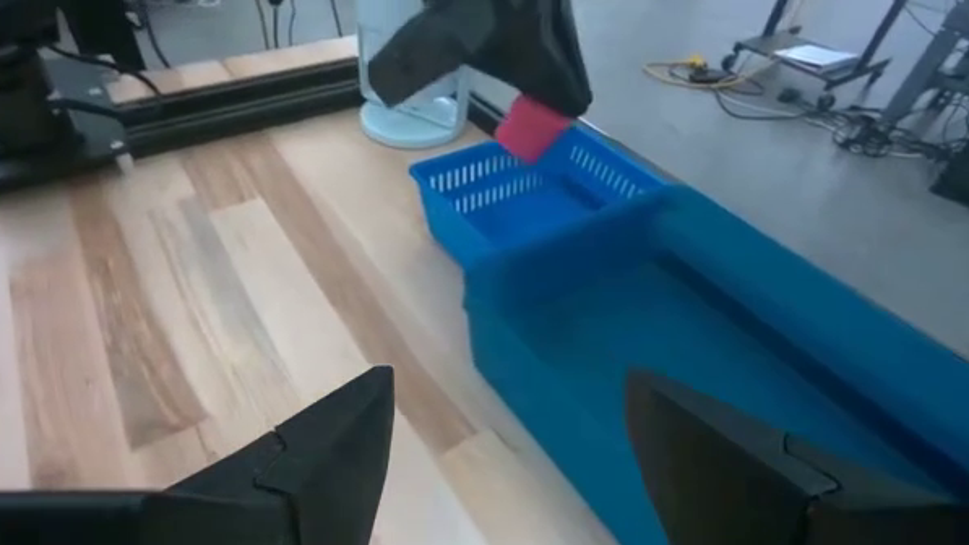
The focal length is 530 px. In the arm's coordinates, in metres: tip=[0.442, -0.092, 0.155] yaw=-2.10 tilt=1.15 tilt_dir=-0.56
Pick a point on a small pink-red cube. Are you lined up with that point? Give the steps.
Small pink-red cube: pixel (536, 124)
Going straight down, the gripper lands: below the picture
Error right in the picture ≈ 0.036 m
Error up in the picture ≈ 0.214 m
Picture right, in the arm's axes = (cos(yaw), sin(yaw)) = (cos(-2.10), sin(-2.10)) = (-0.505, -0.863)
Picture up, in the arm's axes = (-sin(yaw), cos(yaw)) = (0.863, -0.505)
Move = error right × picture right + error up × picture up = 0.036 × (-0.505, -0.863) + 0.214 × (0.863, -0.505) = (0.167, -0.139) m
Target = tip + move = (0.442, -0.092) + (0.167, -0.139) = (0.609, -0.231) m
Distance to move = √(0.167² + (-0.139)²) = 0.217 m
Lined up (within 0.02 m)? 0.217 ≥ 0.02, so no
